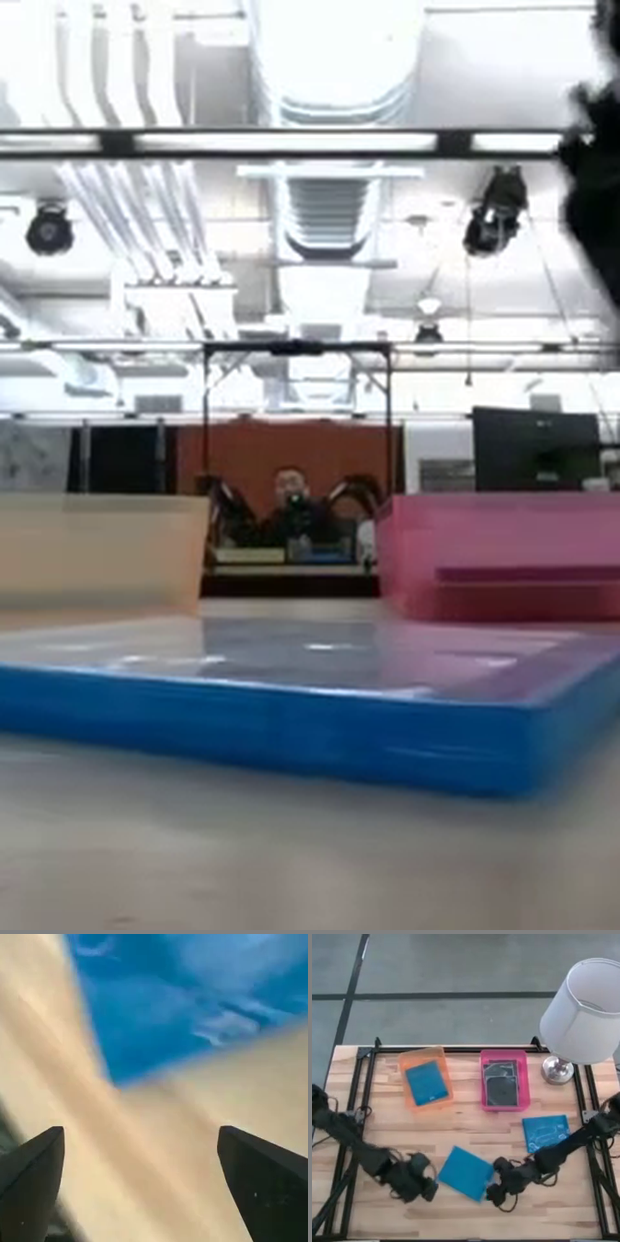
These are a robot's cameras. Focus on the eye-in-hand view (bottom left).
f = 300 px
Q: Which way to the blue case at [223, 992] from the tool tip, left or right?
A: right
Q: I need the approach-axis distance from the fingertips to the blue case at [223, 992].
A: 0.040 m
